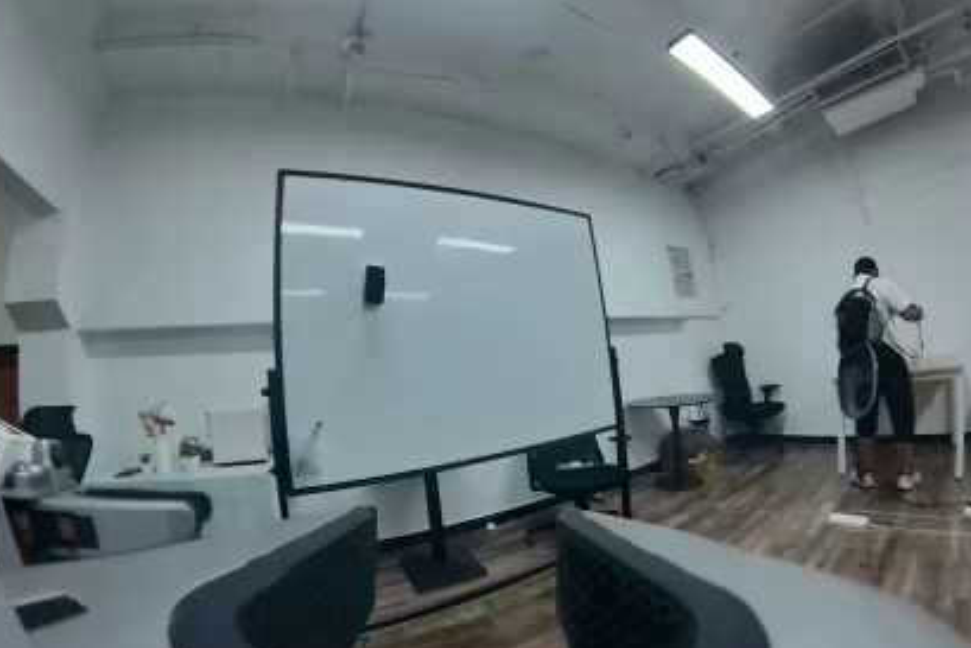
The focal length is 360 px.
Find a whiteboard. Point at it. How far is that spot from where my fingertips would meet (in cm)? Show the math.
Where the fingertips would meet: at (440, 506), depth ~ 10.7 cm
Whiteboard: at (438, 326), depth ~ 111.2 cm
Ahead = object depth - fingertip depth = 111.2 - 10.7 = 100.5 cm
Right of the fingertips ~ -6.9 cm
Down from the fingertips ~ -9.2 cm
Straight-line distance = sqrt(ahead**2 + right**2 + down**2) = sqrt(100.5**2 + (-6.9)**2 + (-9.2)**2) = 101.2 cm
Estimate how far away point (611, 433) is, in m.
3.03
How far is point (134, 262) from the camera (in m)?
1.70
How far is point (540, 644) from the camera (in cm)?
120.6
